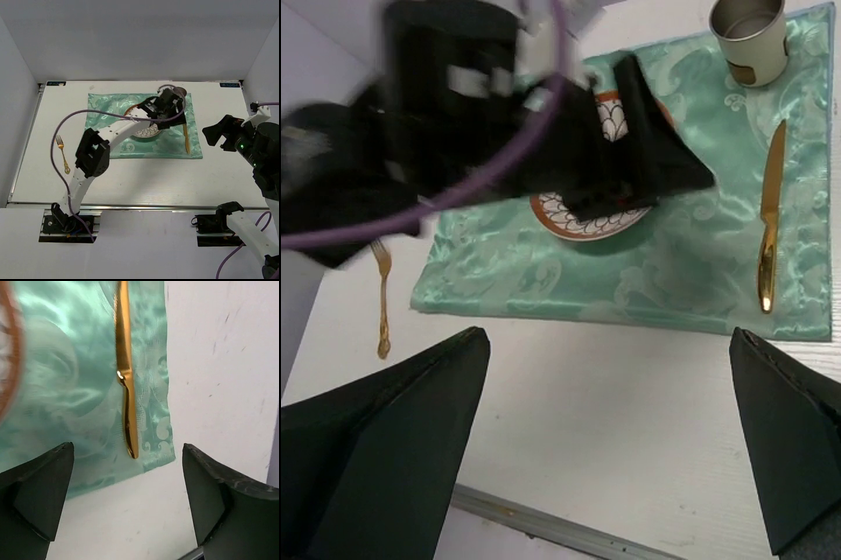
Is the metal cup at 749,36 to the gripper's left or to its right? Measured against the claw, the metal cup at 749,36 lies right.
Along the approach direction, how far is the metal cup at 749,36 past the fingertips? The remaining forward travel before the fingers are even with the metal cup at 749,36 is 41.1 cm.
